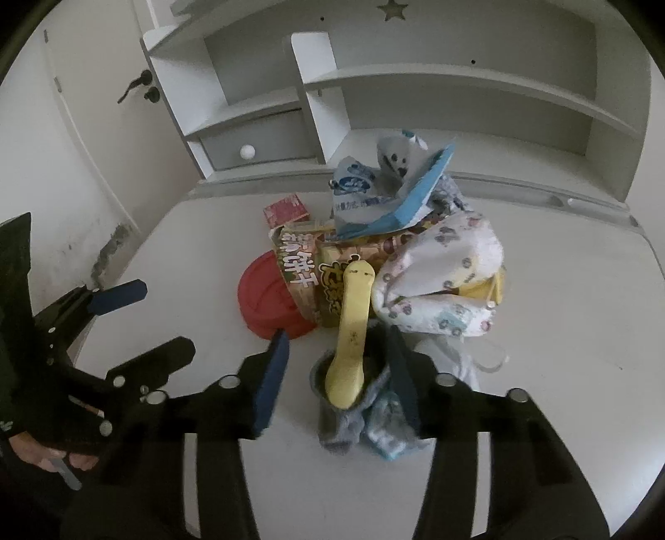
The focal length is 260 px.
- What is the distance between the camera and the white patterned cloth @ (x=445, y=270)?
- 12.2 cm
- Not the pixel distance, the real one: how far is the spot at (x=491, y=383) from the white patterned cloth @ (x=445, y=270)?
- 8.7 cm
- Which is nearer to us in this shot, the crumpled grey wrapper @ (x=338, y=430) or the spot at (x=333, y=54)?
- the crumpled grey wrapper @ (x=338, y=430)
